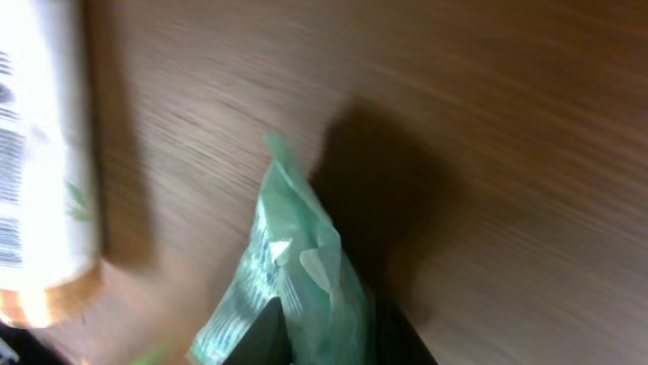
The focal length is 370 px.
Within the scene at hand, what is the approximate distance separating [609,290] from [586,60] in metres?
0.047

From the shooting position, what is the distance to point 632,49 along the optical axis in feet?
0.189

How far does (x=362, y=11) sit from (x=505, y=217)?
0.054 metres

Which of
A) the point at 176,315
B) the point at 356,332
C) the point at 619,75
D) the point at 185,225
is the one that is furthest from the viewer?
the point at 176,315

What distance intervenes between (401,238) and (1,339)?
1.680 ft

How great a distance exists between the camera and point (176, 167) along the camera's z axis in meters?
0.135

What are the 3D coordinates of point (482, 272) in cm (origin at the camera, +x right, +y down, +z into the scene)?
(3.8, 2.2, 8.7)

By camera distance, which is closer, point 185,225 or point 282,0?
point 282,0

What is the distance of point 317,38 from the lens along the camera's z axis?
0.085m

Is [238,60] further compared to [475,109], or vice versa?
[238,60]

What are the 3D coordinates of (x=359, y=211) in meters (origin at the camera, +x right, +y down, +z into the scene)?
(0.010, 0.008, 0.099)

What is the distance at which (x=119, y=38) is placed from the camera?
12.2 centimetres

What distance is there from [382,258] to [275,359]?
0.141ft

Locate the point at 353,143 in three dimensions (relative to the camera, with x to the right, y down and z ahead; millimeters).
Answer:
(7, -10, 91)

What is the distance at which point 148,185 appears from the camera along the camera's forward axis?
15.0 centimetres

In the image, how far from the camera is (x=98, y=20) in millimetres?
124

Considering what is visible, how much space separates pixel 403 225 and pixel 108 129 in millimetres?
126

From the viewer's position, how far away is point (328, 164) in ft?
0.322

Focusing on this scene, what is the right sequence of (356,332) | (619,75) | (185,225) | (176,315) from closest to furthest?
(619,75) < (356,332) < (185,225) < (176,315)

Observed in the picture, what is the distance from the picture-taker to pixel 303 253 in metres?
0.085

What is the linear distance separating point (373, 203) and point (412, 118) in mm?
26

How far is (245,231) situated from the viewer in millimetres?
129

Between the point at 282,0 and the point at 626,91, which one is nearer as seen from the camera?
the point at 626,91
